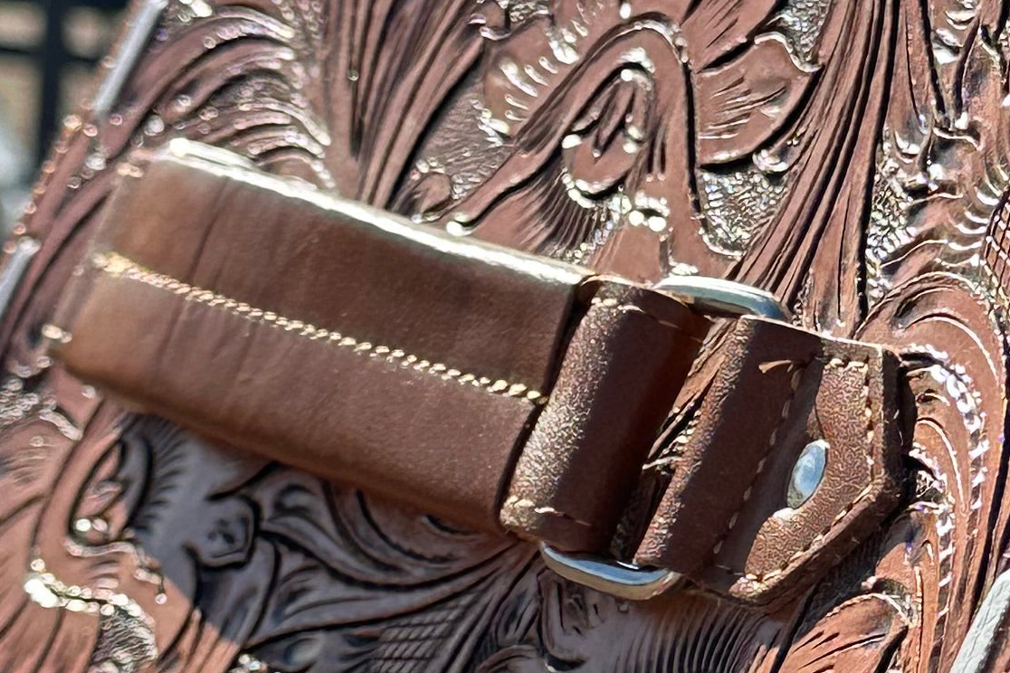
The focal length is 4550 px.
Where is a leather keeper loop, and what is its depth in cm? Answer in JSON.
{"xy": [487, 380], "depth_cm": 56.2}
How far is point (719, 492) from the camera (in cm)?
51.1
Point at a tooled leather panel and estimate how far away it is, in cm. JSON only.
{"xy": [619, 118], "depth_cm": 57.0}
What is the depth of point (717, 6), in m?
0.560
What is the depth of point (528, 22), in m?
0.598
